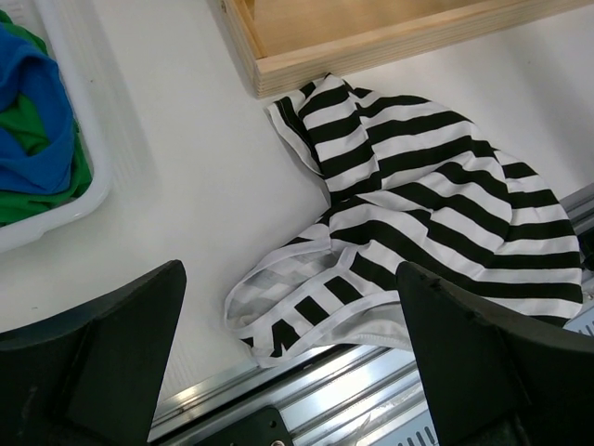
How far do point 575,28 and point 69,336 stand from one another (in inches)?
28.17

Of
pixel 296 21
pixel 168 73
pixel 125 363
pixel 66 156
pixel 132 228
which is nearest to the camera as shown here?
pixel 125 363

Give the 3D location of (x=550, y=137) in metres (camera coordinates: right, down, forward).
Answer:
(0.335, -0.118, 0.474)

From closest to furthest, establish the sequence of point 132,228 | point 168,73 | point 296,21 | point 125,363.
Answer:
point 125,363, point 132,228, point 168,73, point 296,21

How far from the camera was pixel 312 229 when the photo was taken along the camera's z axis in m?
0.36

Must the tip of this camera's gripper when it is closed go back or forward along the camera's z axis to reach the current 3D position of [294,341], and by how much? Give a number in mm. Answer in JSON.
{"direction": "forward", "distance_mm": 198}

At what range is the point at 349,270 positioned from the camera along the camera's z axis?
1.141 feet

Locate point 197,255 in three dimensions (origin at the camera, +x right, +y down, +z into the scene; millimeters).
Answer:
(-103, 29, 367)

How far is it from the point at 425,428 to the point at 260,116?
1.235ft

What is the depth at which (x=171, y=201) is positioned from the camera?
14.78 inches

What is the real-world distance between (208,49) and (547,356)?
1.488 feet

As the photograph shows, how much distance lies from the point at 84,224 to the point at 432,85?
1.431ft

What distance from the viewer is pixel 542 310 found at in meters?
0.38

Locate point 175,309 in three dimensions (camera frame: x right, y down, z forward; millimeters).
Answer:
(-47, 32, 139)

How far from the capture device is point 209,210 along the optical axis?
379mm

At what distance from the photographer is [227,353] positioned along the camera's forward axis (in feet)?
1.15

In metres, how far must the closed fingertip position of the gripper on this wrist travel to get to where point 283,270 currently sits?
0.21

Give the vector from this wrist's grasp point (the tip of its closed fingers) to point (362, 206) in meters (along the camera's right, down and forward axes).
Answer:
(0.064, -0.038, 0.201)

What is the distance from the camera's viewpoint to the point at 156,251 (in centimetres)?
36.1

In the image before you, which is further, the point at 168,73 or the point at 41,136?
the point at 168,73

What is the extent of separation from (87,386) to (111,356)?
0.01 meters

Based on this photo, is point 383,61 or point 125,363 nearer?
point 125,363

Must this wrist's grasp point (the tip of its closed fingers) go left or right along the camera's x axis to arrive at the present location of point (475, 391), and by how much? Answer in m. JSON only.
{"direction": "right", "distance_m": 0.046}

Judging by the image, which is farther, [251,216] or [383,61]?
[383,61]

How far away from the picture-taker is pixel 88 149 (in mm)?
275

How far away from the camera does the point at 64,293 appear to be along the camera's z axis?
0.34 meters

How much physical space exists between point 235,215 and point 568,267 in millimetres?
374
